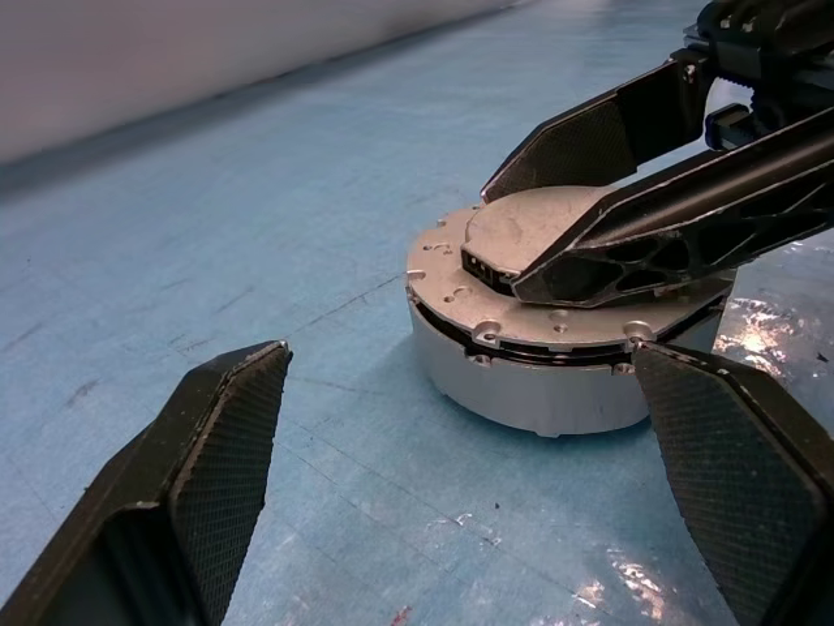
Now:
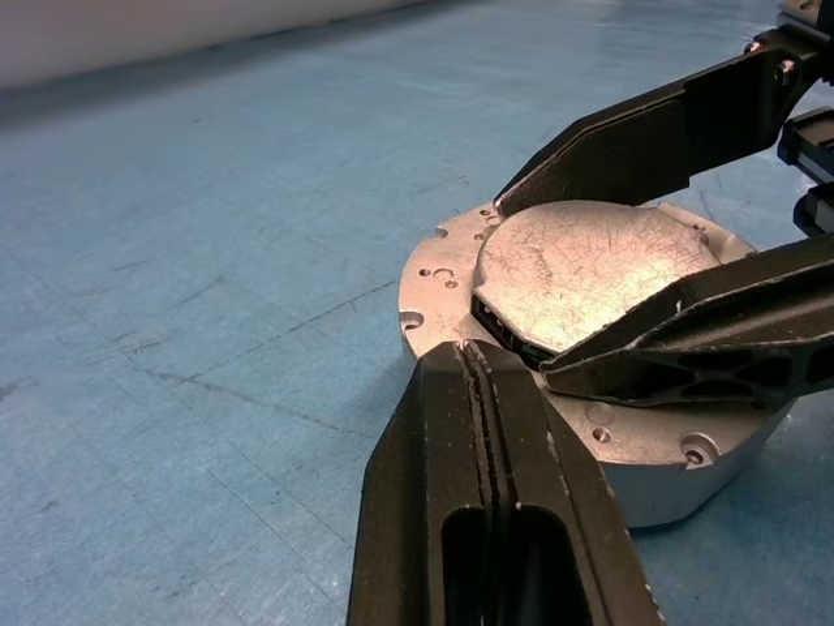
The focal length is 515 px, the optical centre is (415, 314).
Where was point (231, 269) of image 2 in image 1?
[258, 279]
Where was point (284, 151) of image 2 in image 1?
[295, 180]
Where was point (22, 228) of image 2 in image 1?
[79, 264]
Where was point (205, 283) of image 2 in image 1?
[238, 292]
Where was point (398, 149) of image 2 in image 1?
[395, 168]
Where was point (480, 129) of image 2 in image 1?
[467, 144]
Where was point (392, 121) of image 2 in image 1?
[389, 145]
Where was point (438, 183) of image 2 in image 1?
[431, 193]
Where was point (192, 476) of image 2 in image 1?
hidden
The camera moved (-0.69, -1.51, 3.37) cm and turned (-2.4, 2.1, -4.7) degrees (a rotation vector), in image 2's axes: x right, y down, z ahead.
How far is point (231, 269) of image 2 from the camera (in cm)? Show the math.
Match in image 1: (258, 279)
Lens distortion: small
Corrected for the turn = (258, 279) rotated by (2.4, -2.1, 4.7) degrees = (241, 243)
Shift in y = 243 - 269 = -26 px
Pixels from centre = 243 - 314 = -71 px
Depth = (focal length * move down - pixels from centre * move ahead) / shift = (515 * (-1.51) - (-71) * 3.37) / (-26) = (-777.65 - (-239.27)) / (-26) = -538.38 / (-26) = 20.7 cm
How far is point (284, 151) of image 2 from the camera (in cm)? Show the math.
Match in image 1: (295, 180)
Lens distortion: small
Corrected for the turn = (295, 180) rotated by (2.4, -2.1, 4.7) degrees = (286, 145)
Shift in y = 145 - 151 = -6 px, too small to triangulate
Depth ~ 31.1 cm
